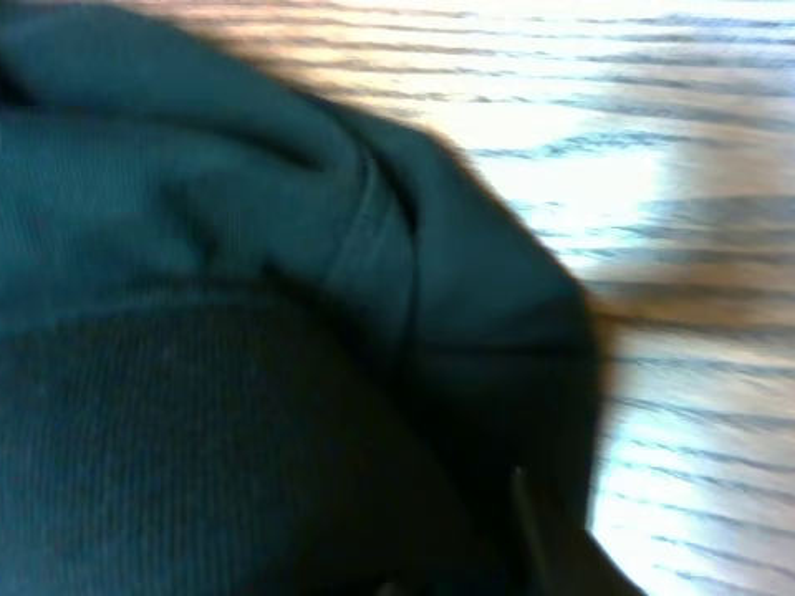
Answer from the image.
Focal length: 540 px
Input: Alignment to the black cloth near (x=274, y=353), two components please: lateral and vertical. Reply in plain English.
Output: I'd say 3.7 centimetres to the left and 1.9 centimetres up.
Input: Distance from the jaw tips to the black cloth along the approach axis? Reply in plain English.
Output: 1.5 centimetres more.
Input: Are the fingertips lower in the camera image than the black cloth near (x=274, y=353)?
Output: Yes.
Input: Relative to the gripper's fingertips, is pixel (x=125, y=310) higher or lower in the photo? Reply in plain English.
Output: In the photo, pixel (x=125, y=310) appears higher than the gripper's fingertips.
